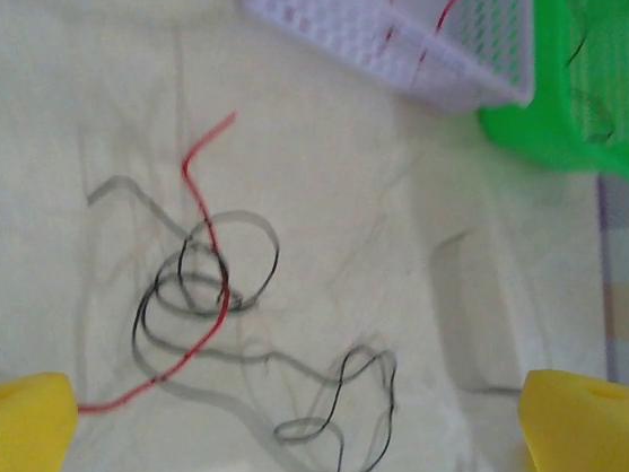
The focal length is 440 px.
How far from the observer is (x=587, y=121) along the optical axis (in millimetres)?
588

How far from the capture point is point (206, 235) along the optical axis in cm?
26.6

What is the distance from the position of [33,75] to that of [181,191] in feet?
0.309

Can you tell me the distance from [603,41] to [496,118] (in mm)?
271

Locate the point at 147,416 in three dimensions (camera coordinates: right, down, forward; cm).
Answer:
(-9.0, 9.7, 23.6)

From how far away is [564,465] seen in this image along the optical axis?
0.084 meters

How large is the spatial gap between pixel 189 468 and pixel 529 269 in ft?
1.428

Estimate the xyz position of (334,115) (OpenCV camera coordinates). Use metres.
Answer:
(0.015, -0.093, 0.343)

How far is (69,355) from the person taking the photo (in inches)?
8.41

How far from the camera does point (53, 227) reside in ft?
0.698

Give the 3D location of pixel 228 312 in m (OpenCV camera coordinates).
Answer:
(-0.053, 0.047, 0.272)

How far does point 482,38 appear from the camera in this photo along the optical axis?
1.370ft

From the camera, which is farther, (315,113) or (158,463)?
(315,113)

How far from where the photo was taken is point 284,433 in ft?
0.958

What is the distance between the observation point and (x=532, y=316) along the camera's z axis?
1.715ft

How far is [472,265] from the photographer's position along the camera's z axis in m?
0.450

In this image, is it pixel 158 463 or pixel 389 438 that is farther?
pixel 389 438

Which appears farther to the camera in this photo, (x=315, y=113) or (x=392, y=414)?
(x=392, y=414)

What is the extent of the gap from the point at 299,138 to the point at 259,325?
0.442ft

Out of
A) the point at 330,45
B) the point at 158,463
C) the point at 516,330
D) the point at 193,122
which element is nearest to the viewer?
the point at 158,463

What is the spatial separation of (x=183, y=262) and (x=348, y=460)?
0.192 metres

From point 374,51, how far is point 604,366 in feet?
1.933

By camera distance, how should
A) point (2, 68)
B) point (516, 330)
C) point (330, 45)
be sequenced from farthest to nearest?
point (516, 330)
point (330, 45)
point (2, 68)
